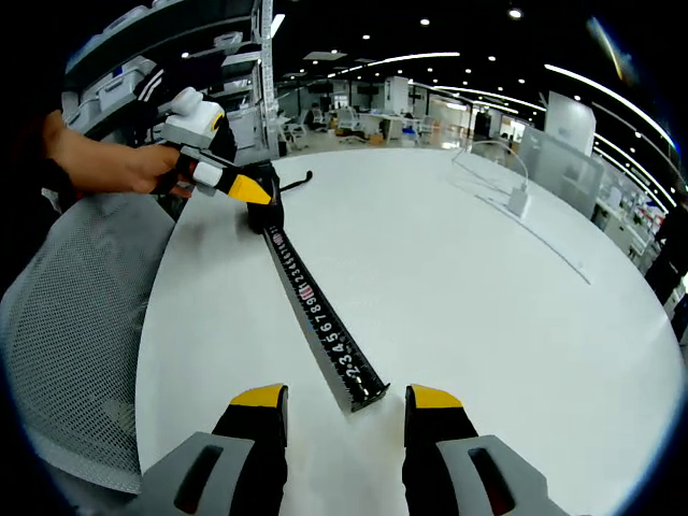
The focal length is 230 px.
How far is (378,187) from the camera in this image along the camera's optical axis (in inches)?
15.70

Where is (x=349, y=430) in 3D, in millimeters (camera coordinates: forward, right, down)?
(118, 2, 99)

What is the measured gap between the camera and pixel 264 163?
257 millimetres

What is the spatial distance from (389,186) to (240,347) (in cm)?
36.7

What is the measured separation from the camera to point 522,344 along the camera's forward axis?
157 millimetres

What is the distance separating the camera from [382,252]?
25.1 cm

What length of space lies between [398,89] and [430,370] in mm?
5982

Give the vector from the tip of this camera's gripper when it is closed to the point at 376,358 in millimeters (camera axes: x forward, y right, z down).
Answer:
(32, 17, 1)

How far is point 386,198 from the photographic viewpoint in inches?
14.21

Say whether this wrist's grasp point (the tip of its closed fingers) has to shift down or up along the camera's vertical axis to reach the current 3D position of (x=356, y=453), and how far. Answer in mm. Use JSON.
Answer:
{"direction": "down", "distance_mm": 48}

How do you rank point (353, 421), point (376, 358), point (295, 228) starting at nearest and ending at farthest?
point (353, 421) < point (376, 358) < point (295, 228)

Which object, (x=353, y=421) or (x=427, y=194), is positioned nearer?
(x=353, y=421)

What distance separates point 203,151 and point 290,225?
0.169 meters

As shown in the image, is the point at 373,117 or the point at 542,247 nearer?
the point at 542,247

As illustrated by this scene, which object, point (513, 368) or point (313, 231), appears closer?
point (513, 368)

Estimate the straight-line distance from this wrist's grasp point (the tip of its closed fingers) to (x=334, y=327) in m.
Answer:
0.046

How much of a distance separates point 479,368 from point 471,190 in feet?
1.360

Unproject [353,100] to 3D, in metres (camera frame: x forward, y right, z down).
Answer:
(4.463, 0.140, -4.232)

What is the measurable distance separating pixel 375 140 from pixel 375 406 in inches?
186.57

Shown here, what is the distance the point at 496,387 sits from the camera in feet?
0.433

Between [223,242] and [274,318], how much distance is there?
0.156 metres

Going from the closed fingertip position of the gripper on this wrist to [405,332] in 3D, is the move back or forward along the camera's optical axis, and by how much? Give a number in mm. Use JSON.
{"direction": "forward", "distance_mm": 49}

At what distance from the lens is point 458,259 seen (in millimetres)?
246

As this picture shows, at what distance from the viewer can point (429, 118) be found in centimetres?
405.7

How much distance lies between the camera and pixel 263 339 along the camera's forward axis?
0.167m

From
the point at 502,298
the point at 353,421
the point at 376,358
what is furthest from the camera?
the point at 502,298

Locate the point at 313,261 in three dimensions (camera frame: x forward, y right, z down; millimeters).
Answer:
(238, -36, -11)
